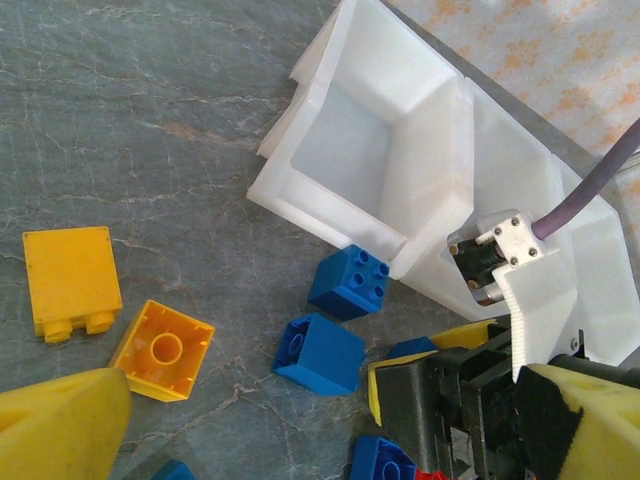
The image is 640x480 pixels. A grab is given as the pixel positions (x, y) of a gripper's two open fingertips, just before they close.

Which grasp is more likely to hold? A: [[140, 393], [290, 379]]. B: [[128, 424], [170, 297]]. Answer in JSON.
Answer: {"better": "B", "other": "finger_hits_object"}

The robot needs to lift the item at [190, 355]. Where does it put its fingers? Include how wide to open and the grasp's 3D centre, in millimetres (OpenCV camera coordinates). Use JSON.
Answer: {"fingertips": [[123, 415], [177, 306]], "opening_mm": 53, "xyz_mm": [-77, 55, 184]}

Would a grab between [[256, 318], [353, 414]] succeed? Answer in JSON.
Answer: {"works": true}

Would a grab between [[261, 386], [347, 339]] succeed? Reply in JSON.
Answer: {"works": false, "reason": "blocked"}

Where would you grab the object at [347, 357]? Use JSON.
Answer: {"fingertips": [[276, 315], [343, 400]]}

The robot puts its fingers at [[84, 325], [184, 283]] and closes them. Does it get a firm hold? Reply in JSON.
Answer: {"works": false, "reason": "finger_hits_object"}

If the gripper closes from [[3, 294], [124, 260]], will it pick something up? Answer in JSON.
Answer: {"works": true}

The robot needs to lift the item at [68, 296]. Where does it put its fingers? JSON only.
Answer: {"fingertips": [[8, 387], [103, 207]]}

